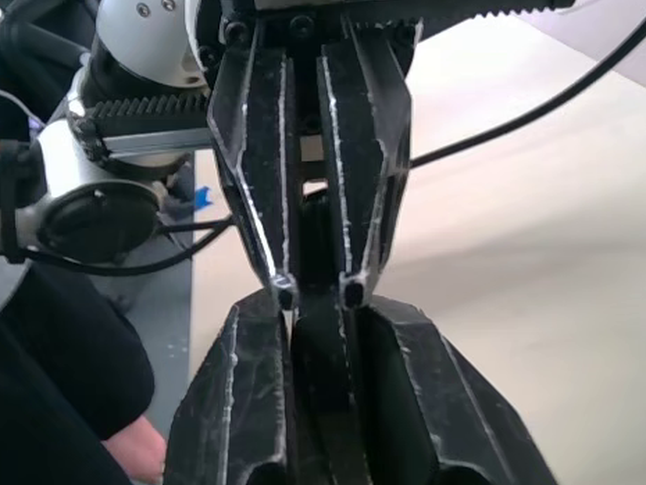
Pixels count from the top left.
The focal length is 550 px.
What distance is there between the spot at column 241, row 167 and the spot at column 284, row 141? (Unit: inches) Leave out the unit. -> 0.4
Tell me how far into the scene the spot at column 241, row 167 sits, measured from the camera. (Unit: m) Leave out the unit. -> 0.089
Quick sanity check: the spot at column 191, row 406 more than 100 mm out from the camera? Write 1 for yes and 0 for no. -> 0
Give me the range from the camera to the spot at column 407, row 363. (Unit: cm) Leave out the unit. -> 6.9
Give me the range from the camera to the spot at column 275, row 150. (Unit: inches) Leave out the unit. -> 3.6
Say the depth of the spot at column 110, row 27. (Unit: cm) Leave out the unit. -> 19.3
